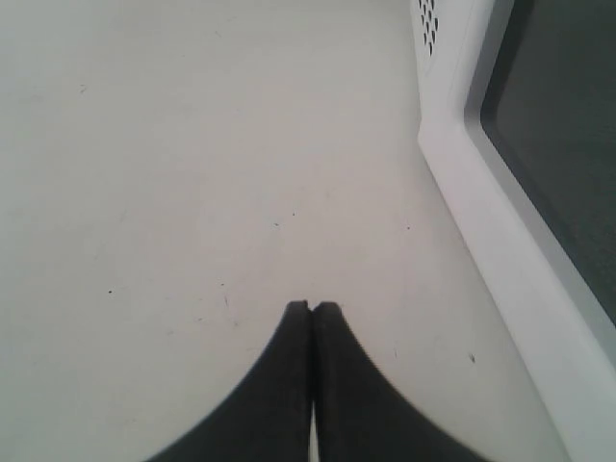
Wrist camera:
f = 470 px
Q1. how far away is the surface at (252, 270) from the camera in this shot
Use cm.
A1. Roughly 30.0 cm

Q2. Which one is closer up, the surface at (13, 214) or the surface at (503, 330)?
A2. The surface at (503, 330)

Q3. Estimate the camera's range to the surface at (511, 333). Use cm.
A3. Roughly 26.5 cm

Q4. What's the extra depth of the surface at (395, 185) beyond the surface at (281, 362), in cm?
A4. Roughly 27.3 cm

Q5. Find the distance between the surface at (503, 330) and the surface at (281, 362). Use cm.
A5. Roughly 22.0 cm

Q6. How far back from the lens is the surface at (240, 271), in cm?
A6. Roughly 30.0 cm

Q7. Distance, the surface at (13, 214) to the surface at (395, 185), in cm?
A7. Roughly 27.6 cm

